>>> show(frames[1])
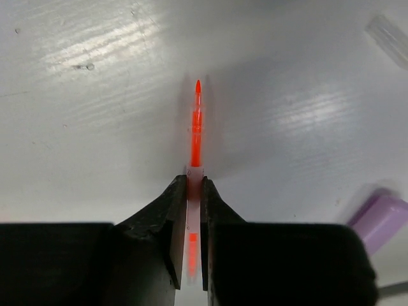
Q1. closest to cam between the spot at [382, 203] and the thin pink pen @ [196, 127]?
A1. The thin pink pen @ [196, 127], it seems.

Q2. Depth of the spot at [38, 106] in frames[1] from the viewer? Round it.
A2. Somewhere near 13cm.

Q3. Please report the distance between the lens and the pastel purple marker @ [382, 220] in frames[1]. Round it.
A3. Looks like 17cm.

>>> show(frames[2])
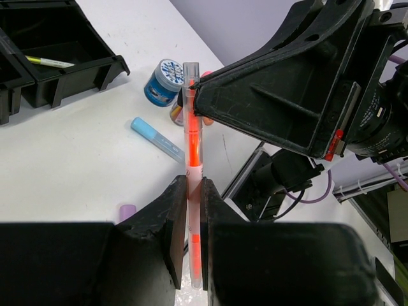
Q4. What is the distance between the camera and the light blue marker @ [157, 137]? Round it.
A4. Its depth is about 45cm.

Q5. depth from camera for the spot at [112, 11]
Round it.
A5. Somewhere near 56cm.

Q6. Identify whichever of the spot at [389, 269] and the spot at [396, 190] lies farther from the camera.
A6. The spot at [396, 190] is further away.

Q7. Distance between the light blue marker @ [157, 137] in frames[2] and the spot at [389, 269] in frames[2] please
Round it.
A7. ~85cm

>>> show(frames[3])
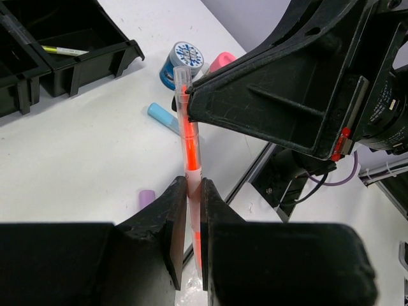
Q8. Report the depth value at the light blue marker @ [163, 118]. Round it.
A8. Its depth is about 44cm.

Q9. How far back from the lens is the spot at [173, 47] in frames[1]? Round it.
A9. That's 13cm.

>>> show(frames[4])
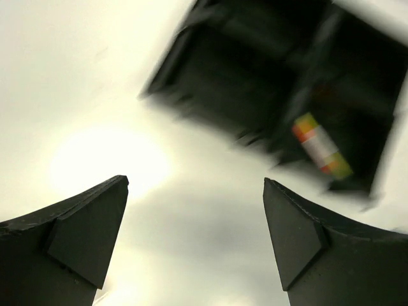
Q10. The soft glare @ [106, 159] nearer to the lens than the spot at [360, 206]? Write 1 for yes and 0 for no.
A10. 1

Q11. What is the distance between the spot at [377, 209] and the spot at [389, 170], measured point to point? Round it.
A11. Approximately 7cm.

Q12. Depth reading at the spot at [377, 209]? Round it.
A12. 40cm, roughly.

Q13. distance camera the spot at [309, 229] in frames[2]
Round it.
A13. That's 3cm.

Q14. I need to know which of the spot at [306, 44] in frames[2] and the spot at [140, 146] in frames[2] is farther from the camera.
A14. The spot at [140, 146] in frames[2] is more distant.

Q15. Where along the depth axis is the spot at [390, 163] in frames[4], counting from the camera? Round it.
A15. Close to 41cm.

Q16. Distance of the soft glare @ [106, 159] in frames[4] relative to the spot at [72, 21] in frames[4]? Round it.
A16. Somewhere around 20cm.

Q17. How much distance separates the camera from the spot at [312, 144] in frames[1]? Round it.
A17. It's roughly 15cm from the lens.

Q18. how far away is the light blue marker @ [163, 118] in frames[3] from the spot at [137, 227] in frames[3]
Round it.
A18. About 38cm.

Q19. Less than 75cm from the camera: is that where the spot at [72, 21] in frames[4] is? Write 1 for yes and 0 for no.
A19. 1

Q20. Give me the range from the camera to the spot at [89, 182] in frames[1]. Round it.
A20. I'd estimate 16cm.

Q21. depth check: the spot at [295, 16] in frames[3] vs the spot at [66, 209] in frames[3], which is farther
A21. The spot at [66, 209] in frames[3] is further away.

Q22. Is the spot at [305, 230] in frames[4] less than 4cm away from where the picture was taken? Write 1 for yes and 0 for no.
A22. 0

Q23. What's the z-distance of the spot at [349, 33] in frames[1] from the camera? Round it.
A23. It's about 13cm away.

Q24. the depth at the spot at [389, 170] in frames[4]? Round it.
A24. About 41cm.

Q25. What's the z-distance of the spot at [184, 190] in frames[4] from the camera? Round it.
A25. It's 35cm away.

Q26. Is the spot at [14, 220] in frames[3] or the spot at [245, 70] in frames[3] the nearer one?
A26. The spot at [245, 70] in frames[3] is closer.

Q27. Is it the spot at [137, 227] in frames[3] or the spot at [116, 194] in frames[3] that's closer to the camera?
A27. The spot at [137, 227] in frames[3] is the nearer one.

